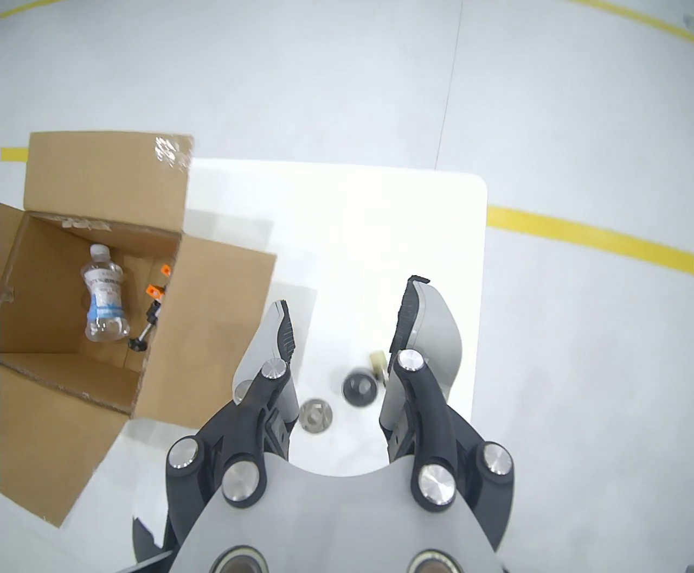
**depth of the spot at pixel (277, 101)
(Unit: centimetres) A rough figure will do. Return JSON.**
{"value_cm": 127}

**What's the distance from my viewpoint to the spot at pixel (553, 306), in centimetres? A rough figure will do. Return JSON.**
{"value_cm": 101}

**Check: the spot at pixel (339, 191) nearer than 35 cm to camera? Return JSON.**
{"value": false}

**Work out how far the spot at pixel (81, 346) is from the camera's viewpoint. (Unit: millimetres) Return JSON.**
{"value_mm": 492}

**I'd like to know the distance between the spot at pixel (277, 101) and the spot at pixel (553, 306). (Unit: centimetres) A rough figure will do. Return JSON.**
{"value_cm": 157}

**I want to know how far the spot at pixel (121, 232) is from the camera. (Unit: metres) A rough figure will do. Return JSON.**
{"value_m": 0.40}

